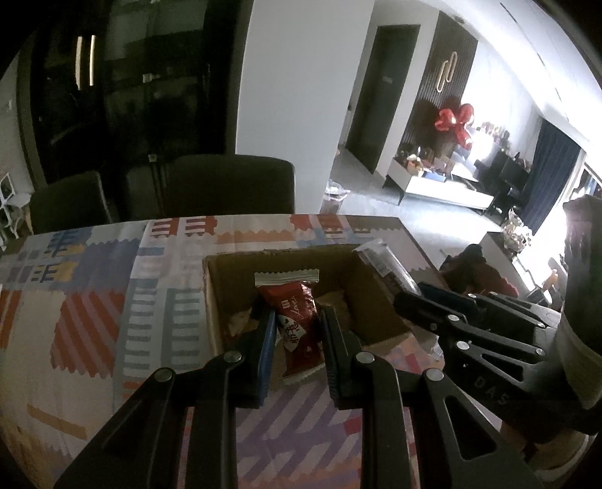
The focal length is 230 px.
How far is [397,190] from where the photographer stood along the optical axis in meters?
2.46

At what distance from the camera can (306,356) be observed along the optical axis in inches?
4.59

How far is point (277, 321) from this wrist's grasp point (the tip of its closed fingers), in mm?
15

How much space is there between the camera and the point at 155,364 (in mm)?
289

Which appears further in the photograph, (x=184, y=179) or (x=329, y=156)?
(x=329, y=156)

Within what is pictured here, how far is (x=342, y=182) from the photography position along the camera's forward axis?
95.06 inches

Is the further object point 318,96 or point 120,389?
point 318,96

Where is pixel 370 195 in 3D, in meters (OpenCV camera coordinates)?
(0.768, -0.638, 2.312)

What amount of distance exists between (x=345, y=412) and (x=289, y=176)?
1.856 ft

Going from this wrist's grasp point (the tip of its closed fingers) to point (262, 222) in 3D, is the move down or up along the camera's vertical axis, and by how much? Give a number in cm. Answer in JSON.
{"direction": "up", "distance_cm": 11.8}

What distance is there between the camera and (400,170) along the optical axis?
6.981 feet

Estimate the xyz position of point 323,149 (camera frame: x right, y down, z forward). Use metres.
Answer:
(0.152, -0.641, 1.290)

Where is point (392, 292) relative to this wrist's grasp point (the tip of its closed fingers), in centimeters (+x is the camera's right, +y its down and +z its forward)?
(6.7, -0.9, 2.1)

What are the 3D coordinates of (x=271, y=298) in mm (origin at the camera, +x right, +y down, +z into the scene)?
(-14, 23, 121)

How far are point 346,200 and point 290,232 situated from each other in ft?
5.68

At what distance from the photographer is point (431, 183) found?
2112 millimetres

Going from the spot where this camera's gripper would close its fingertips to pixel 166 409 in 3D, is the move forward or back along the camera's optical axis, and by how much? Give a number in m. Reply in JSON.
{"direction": "back", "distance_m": 0.078}

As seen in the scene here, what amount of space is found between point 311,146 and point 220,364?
1366 millimetres

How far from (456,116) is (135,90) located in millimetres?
2980

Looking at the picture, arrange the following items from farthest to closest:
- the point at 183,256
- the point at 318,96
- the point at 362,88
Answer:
1. the point at 362,88
2. the point at 318,96
3. the point at 183,256

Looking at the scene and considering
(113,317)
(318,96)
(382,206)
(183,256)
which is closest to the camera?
(113,317)

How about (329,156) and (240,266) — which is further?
(329,156)

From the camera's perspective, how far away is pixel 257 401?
6.7 centimetres

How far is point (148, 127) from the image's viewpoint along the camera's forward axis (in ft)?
3.17

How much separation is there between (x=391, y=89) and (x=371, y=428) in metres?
3.21

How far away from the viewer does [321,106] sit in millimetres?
1073

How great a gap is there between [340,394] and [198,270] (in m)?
0.42
